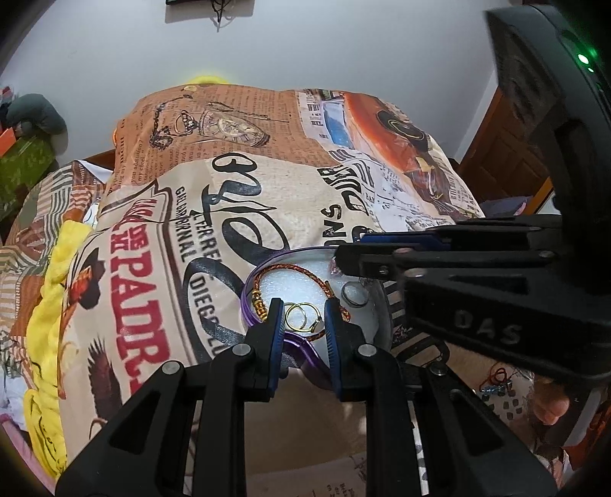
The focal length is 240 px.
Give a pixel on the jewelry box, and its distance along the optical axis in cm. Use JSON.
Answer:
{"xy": [376, 321], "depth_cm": 15.5}

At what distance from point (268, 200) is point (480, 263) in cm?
21.2

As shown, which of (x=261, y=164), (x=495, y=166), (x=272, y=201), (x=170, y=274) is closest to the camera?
(x=170, y=274)

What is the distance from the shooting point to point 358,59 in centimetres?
98.5

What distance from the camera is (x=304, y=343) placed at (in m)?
0.125

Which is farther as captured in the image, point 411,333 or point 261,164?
point 261,164

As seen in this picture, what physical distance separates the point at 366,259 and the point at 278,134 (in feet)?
1.320

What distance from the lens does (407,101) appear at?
1.270 metres

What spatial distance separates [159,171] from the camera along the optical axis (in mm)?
277

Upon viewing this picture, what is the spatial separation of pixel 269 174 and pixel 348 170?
0.104 metres

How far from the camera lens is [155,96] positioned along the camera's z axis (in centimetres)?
36.3

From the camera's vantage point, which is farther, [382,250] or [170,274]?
[170,274]

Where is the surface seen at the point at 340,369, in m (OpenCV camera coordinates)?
(0.012, 0.043, 0.073)

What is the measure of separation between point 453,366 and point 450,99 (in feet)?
6.400

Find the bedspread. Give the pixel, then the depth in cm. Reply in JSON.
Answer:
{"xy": [160, 244], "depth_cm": 16.4}

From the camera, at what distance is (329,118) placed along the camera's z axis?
0.530 metres

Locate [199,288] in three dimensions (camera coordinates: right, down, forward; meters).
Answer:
(-0.079, 0.031, 0.159)

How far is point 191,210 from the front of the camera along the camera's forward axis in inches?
8.66

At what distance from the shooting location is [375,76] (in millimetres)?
1090
